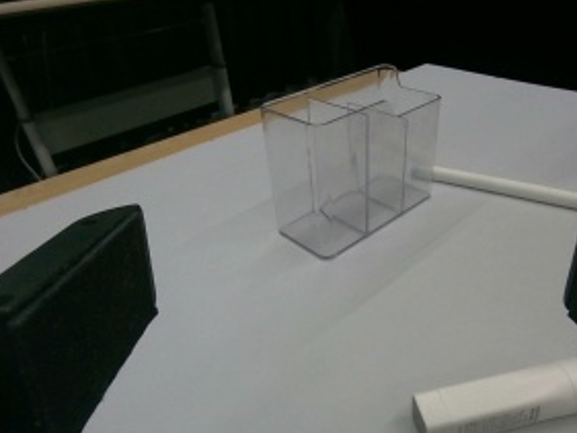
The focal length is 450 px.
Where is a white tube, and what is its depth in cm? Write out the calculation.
Pixel: (463, 411)
Edges: (506, 374), (518, 426)
Apparent size = √((518 - 506)² + (426 - 374)²) = 53 px
Actual size ≈ 2.3 cm
Depth = focal length × actual size / apparent size = 450 × 2.3 / 53 = 19.5 cm
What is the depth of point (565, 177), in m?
0.40
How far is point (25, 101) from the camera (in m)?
1.46
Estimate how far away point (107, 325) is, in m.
0.07
